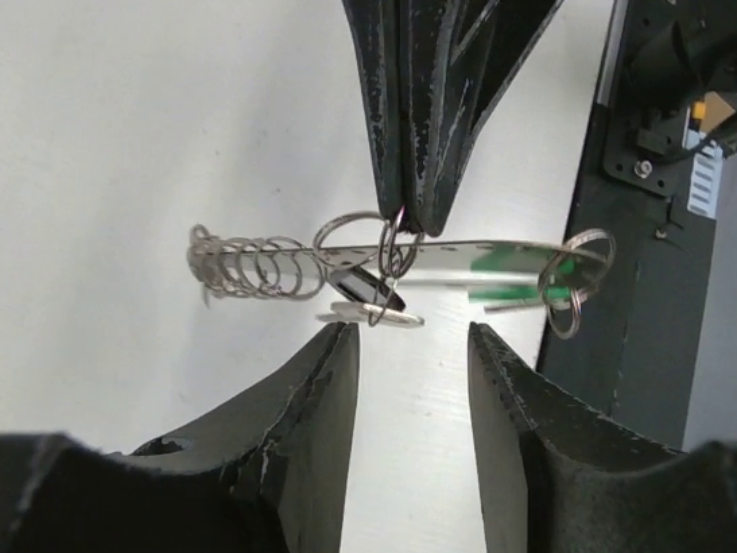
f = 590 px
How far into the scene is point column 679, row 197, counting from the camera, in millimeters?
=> 464
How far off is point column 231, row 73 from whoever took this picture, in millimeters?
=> 415
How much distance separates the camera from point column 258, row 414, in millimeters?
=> 88
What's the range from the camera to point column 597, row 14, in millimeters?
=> 476
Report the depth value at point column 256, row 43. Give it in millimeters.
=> 422
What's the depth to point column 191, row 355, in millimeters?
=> 385
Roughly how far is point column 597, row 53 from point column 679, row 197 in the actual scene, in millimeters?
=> 139
